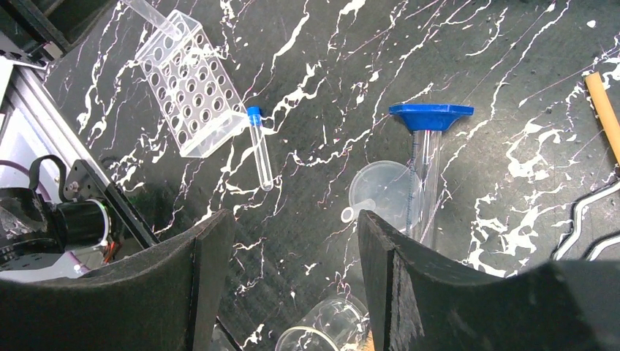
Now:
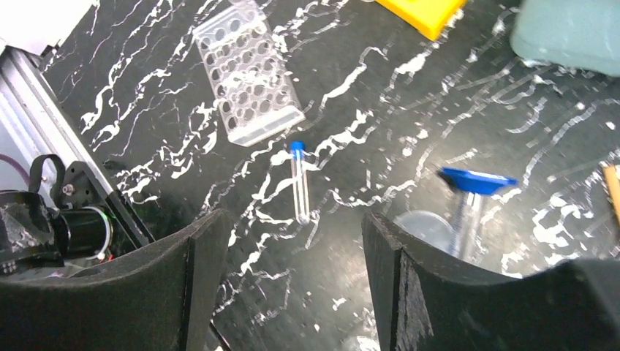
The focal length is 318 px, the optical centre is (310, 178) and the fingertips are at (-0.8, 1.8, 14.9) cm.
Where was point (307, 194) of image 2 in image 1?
[268, 160]
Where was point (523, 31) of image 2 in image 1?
out of view
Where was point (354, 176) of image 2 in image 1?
[311, 134]
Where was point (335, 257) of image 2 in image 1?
[301, 221]
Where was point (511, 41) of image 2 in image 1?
out of view
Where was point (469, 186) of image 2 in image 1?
[421, 124]
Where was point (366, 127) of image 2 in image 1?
[317, 80]
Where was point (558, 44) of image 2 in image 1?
out of view
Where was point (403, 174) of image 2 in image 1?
[358, 123]
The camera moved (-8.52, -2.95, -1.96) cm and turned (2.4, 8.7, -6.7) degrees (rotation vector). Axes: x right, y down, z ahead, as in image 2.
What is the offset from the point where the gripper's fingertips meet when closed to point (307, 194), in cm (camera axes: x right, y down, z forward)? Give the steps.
Match in image 1: (268, 160)
Lens distortion: small
Corrected for the turn = (268, 160) rotated by (-2.4, -8.7, 6.7) degrees = (219, 165)
Shift in x = 219 − 307 = -88 px
Pixels from centre = 219 − 310 = -91 px
Depth = (focal length × move right − pixels from centre × move ahead) ÷ shift = (318 × (-8.52) − (-91) × (-1.96)) ÷ (-88) = (-2709.36 − 178.36) ÷ (-88) = -2887.72 ÷ (-88) = 32.8 cm
Right of the camera = (x − centre x) × depth ÷ focal length = (307 − 310) × 32.8 ÷ 318 = -0.3 cm
Down from the camera = (y − centre y) × depth ÷ focal length = (194 − 178) × 32.8 ÷ 318 = 1.7 cm
Offset = (right, down, depth) − fingertips = (-0.3, 1.7, 32.8) − (-0.8, 1.8, 14.9) = (0.5, -0.1, 17.9) cm
Is that point where the fingertips would close? no
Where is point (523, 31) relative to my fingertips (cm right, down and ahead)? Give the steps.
Match in image 1: out of view, so can't triangulate
Estimated depth ≈ 26.0 cm
Right of the camera ≈ 17.6 cm
Down from the camera ≈ -12.3 cm
Offset = (right, down, depth) − fingertips = (17.6, -12.3, 26.0) − (-0.8, 1.8, 14.9) = (18.4, -14.1, 11.1) cm
Is that point where the fingertips would close? no
